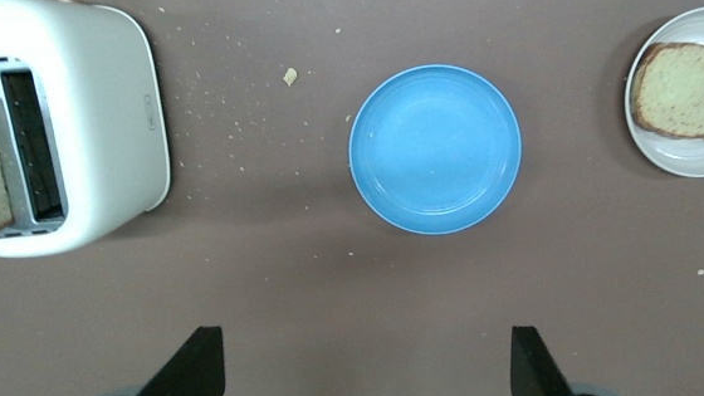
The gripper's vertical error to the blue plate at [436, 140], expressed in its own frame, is 4.1 centimetres up.
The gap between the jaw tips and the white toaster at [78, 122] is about 36.5 centimetres.
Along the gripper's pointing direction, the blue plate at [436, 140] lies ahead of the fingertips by 41.9 centimetres.
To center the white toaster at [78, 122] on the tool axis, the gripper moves 26.0 centimetres left and 6.6 centimetres up.
